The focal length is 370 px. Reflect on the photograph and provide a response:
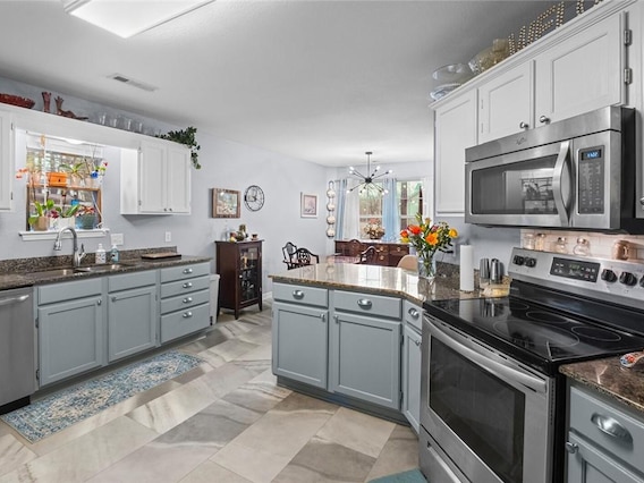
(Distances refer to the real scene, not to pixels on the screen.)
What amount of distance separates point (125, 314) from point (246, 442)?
1898 millimetres

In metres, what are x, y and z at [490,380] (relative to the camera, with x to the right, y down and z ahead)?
(0.68, 0.56, 1.46)

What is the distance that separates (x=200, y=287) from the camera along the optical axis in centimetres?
433

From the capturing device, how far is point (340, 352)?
263 centimetres

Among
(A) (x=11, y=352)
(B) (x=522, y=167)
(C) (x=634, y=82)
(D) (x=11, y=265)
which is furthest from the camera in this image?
(D) (x=11, y=265)

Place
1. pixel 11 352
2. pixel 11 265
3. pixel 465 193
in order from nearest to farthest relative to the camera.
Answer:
pixel 465 193 < pixel 11 352 < pixel 11 265

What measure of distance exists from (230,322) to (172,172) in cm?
206

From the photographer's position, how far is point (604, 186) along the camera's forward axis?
138cm

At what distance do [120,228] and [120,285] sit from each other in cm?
95

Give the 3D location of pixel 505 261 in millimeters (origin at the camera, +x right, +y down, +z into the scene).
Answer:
(1249, 135, 2464)

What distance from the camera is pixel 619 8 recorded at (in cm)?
139

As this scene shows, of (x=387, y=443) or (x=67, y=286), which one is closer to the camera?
(x=387, y=443)

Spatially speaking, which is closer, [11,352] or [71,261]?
[11,352]

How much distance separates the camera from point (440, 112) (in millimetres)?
2607

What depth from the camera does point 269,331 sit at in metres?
4.57

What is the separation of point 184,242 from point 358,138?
2.84 m

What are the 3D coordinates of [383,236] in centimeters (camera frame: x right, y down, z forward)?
(132, -11, 779)

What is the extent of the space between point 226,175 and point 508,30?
4205 millimetres

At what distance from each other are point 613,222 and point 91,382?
378 cm

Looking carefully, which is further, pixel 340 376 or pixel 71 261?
pixel 71 261

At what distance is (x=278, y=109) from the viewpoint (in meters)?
4.02

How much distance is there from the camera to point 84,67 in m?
2.96

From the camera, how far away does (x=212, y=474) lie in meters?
2.01
